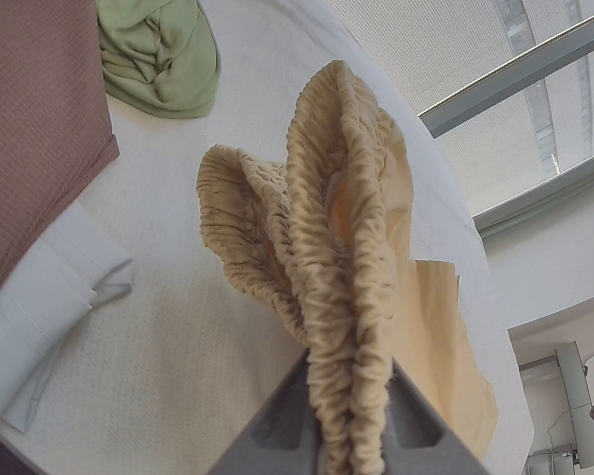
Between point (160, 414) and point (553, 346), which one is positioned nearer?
point (160, 414)

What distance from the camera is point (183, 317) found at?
13.0cm

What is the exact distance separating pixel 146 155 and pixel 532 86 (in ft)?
5.561

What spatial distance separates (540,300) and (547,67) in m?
1.498

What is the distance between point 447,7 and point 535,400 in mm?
2878

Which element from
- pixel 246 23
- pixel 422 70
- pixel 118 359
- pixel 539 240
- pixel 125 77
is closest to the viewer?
pixel 118 359

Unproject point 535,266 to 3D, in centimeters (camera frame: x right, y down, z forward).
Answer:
(166.5, 25.7, 145.7)

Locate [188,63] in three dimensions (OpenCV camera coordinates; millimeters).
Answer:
(-73, -108, 148)

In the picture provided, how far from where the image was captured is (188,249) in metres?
0.144

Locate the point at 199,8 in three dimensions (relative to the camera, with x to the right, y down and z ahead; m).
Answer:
(-0.089, -0.185, 0.173)

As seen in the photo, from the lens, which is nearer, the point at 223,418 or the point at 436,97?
the point at 223,418

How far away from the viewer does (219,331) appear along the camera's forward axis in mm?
140

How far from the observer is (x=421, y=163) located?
2.197 ft

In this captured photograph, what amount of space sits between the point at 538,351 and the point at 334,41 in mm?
2662

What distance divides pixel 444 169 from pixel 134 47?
1.141m

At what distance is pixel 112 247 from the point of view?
0.108 meters

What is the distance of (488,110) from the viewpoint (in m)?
1.120

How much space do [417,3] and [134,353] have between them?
1392 millimetres

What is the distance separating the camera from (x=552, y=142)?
1.185m

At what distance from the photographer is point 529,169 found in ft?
4.579

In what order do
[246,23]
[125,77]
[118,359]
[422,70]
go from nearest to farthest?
[118,359], [125,77], [246,23], [422,70]

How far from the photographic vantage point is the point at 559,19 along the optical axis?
65.9cm

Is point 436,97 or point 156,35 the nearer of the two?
point 156,35
